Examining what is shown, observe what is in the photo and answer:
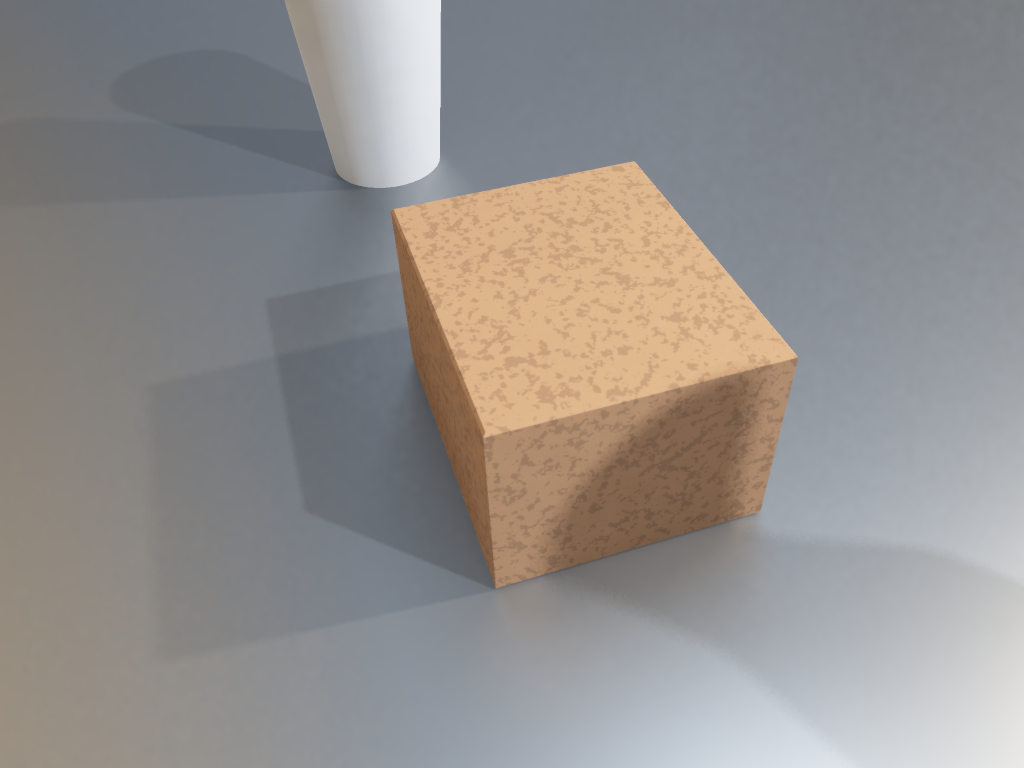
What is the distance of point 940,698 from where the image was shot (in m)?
0.216

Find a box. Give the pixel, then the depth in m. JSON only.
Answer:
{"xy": [587, 367], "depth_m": 0.216}

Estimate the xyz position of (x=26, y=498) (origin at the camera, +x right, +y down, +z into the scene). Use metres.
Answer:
(-0.146, 0.035, 0.272)

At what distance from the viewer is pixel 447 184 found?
0.394 metres

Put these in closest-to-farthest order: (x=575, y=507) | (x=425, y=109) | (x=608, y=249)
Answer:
(x=575, y=507) < (x=608, y=249) < (x=425, y=109)

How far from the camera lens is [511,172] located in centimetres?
40.0

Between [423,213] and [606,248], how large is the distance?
56 mm

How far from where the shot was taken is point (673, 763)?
0.207 metres

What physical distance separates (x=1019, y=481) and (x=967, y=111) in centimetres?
23.5

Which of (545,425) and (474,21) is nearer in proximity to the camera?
(545,425)

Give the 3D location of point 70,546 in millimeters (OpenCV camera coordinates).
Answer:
(-127, 47, 258)

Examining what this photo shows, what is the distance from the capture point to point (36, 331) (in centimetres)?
33.0

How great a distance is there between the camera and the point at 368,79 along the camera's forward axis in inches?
13.97

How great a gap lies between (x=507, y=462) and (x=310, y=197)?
0.223 metres

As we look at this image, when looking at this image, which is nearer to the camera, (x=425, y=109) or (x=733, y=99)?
(x=425, y=109)

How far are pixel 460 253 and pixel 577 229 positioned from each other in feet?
0.114

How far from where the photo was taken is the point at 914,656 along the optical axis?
224 mm

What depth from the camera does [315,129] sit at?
43.5 centimetres
